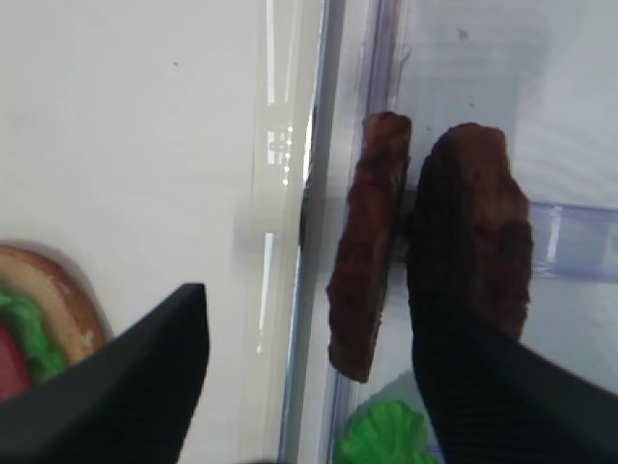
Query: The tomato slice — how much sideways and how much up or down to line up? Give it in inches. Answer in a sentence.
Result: For a straight-on approach to the tomato slice, shift the end effector 4.9 in left and 2.7 in down.
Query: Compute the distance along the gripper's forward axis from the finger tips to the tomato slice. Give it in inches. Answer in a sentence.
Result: The approach-axis offset between the TCP and the tomato slice is 2.2 in.
